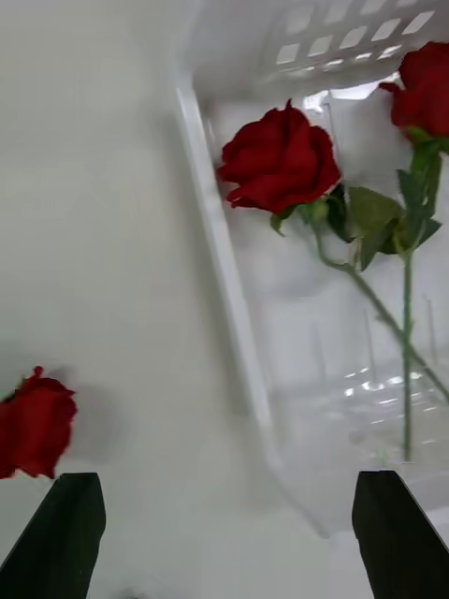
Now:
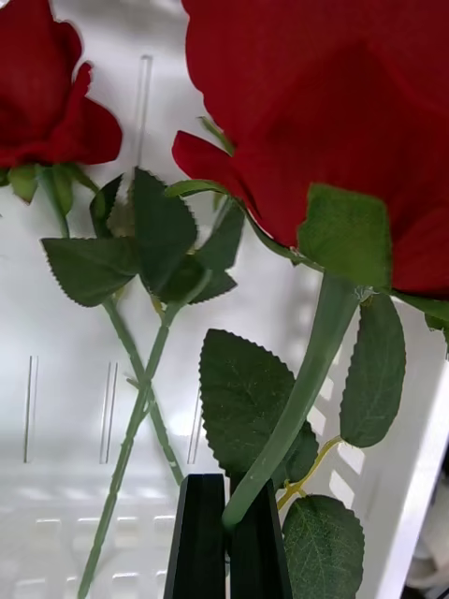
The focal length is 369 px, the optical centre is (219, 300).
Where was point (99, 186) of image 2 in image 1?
[322, 197]
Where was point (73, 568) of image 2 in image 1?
[390, 445]
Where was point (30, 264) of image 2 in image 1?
[294, 263]
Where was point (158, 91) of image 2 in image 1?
[340, 121]
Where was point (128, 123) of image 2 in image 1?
hidden
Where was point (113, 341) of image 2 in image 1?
[358, 295]
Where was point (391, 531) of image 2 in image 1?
out of view
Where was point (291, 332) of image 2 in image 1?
out of view
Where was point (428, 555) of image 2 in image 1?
out of view
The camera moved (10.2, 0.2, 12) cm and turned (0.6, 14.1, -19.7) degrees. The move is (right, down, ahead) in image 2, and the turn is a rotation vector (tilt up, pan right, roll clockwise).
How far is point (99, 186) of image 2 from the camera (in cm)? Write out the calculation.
Same point in image 1: (322, 197)
Lens distortion: small
With the camera's turn undone = (322, 197) rotated by (-0.6, -14.1, 19.7) degrees = (256, 229)
Disparity in x = 256 - 99 = 157 px
Pixels from centre = 256 - 219 = 37 px
Depth = (focal length * move right - pixels from centre * move ahead) / disparity = (369 * 10.2 - 37 * 12) / 157 = (3763.8 - 444) / 157 = 3319.8 / 157 = 21.1 cm
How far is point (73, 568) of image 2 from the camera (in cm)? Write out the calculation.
Same point in image 1: (390, 445)
Lens distortion: small
With the camera's turn undone = (390, 445) rotated by (-0.6, -14.1, 19.7) degrees = (237, 472)
Disparity in x = 237 - 73 = 164 px
Pixels from centre = 237 - 219 = 18 px
Depth = (focal length * move right - pixels from centre * move ahead) / disparity = (369 * 10.2 - 18 * 12) / 164 = (3763.8 - 216) / 164 = 3547.8 / 164 = 21.6 cm
